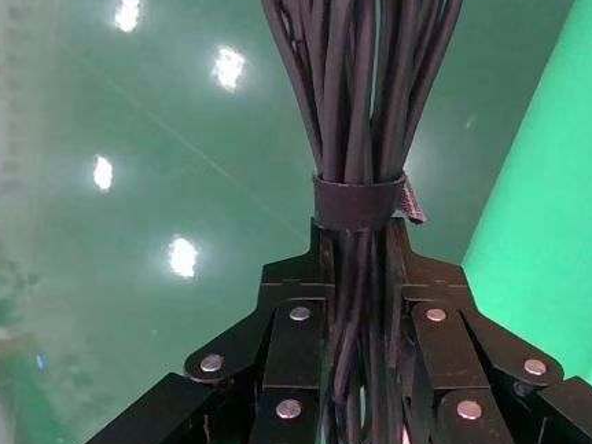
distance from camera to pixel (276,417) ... 9.4 cm
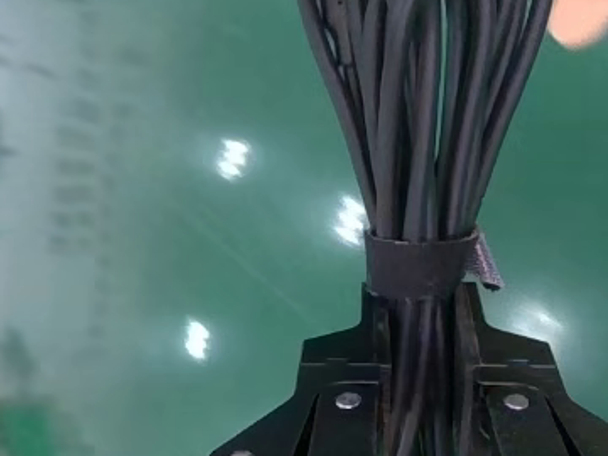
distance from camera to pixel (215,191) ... 100.3 cm
